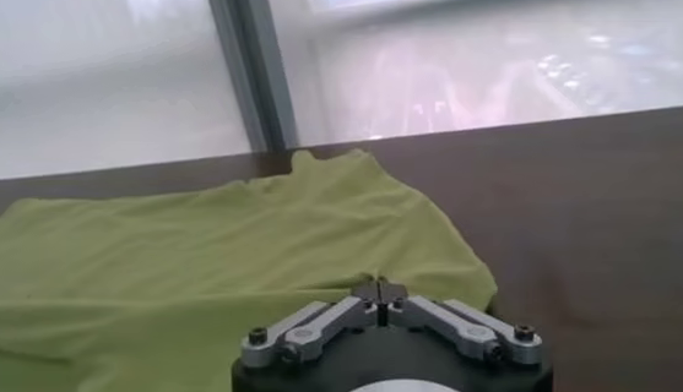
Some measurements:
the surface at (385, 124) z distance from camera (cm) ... 73.5
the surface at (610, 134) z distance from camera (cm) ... 43.8
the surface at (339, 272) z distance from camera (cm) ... 31.0
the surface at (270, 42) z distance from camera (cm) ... 69.9
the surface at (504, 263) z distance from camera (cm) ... 28.9
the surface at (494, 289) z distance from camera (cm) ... 25.6
